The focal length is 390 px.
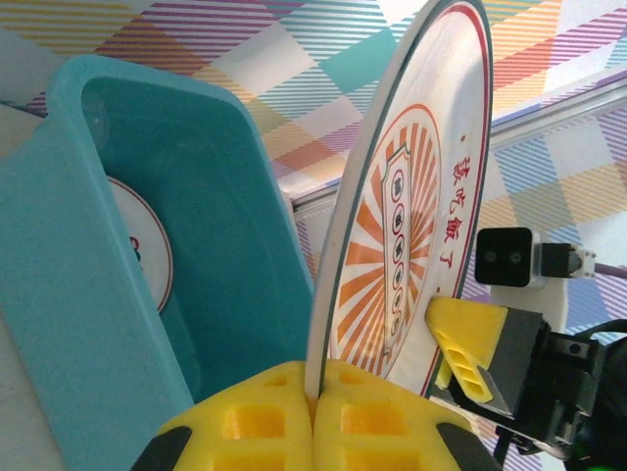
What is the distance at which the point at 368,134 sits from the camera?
0.08 metres

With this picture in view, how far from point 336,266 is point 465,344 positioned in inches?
5.84

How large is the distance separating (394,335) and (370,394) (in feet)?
0.33

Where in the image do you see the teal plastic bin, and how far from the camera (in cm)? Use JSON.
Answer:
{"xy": [88, 294], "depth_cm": 24.5}

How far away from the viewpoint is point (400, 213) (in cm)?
14.8

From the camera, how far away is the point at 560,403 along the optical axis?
0.21m

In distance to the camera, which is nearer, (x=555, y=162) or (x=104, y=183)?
(x=104, y=183)

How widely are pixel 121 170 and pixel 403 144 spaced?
0.40 meters

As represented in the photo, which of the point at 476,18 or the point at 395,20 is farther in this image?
the point at 395,20

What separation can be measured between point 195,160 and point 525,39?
0.44m

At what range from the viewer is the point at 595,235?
676 millimetres

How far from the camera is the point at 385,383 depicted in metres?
0.08

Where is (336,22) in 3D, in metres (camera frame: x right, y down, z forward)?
(0.029, -0.217, 0.386)

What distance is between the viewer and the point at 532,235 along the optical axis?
0.841ft

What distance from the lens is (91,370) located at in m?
0.27

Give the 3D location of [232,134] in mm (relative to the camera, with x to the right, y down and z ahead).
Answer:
(-80, -108, 408)

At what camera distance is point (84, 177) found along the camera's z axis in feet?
0.71

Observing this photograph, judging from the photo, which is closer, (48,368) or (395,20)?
(48,368)
